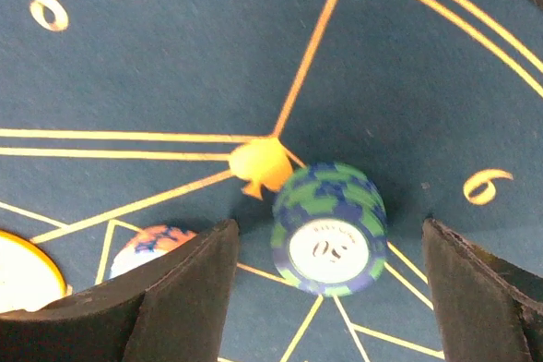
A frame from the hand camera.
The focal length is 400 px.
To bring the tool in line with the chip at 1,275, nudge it left.
